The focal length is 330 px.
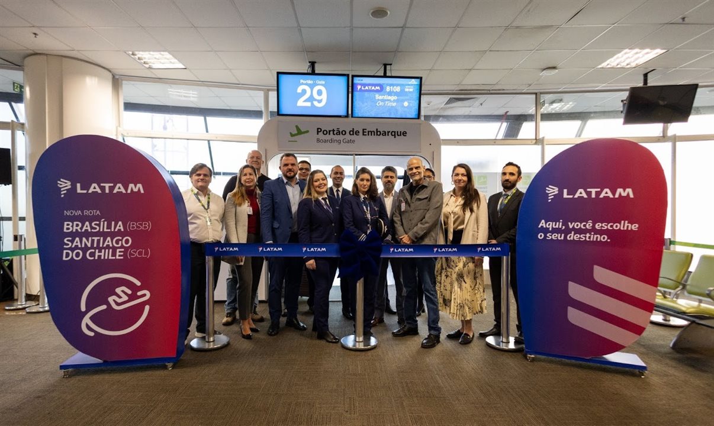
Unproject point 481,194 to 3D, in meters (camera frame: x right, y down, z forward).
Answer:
(1.14, -0.17, 2.99)

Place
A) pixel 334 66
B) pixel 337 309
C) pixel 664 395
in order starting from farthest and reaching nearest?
1. pixel 334 66
2. pixel 337 309
3. pixel 664 395

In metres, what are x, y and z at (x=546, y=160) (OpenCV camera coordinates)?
(3.60, -1.00, 6.22)

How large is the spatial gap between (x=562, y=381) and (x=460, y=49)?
433 centimetres

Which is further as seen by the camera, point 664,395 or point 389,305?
point 389,305

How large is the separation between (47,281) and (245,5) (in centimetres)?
329

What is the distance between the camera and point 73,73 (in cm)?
500

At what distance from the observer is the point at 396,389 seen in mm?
2227

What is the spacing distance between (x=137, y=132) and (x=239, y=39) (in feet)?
8.84

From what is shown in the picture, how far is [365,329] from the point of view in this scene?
3.05 meters

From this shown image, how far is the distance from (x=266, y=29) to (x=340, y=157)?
7.03 ft

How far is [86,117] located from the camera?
201 inches

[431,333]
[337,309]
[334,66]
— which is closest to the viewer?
[431,333]

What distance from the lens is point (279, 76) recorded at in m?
4.84

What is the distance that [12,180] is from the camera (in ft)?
15.6

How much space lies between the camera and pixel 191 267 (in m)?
2.92

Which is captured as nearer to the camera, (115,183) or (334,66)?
(115,183)

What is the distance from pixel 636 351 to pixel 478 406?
1.95 m

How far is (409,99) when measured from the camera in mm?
4965

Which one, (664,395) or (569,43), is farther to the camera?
(569,43)

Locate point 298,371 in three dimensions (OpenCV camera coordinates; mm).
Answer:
(-444, 1198, 2465)

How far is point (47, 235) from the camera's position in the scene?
233cm

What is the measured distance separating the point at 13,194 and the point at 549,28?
312 inches
